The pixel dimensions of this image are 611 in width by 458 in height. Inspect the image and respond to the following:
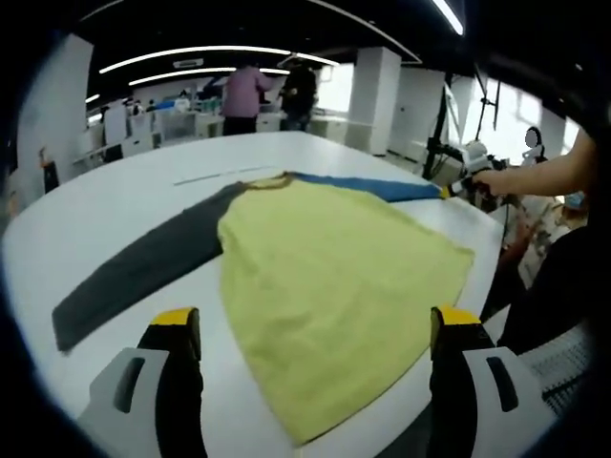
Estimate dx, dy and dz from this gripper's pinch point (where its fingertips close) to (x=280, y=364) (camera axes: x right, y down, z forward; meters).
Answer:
(-0.026, 0.065, 0.011)

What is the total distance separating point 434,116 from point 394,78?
125.7 centimetres

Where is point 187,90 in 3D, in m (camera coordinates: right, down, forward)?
(-3.539, -3.742, 3.890)

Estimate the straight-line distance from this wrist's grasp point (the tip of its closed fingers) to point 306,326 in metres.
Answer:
0.063

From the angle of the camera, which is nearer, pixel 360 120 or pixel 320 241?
pixel 320 241

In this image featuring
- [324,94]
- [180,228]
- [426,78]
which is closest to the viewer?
[180,228]

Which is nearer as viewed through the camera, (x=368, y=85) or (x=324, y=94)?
(x=368, y=85)

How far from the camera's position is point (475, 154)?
360mm

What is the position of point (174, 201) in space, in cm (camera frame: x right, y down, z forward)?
(-27.9, -4.5, 33.3)

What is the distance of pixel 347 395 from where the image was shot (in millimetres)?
115

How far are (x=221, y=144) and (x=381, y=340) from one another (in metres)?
0.882

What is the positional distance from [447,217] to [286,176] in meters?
0.390

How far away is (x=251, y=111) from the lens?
176.9cm

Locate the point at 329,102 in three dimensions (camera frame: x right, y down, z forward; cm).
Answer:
(41.2, -325.1, 472.0)

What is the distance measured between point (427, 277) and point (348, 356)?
0.515 ft

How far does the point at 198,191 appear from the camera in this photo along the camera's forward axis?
0.377m

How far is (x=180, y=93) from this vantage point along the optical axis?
374.6 centimetres

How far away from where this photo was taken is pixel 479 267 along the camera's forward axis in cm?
25.6

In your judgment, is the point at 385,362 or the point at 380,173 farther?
the point at 380,173

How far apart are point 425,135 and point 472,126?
1222mm

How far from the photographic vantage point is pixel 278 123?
7.558 feet

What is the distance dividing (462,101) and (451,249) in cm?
489.2

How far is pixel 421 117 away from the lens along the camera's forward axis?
3803 millimetres

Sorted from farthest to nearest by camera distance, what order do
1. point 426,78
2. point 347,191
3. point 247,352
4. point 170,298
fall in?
point 426,78 → point 347,191 → point 170,298 → point 247,352

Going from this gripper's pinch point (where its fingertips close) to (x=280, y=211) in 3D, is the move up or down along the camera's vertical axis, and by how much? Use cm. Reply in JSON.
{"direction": "up", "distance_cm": 7.2}

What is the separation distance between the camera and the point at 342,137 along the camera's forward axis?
3069 millimetres

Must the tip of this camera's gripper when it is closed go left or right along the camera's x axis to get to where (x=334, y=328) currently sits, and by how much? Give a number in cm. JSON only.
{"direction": "right", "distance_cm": 2.1}
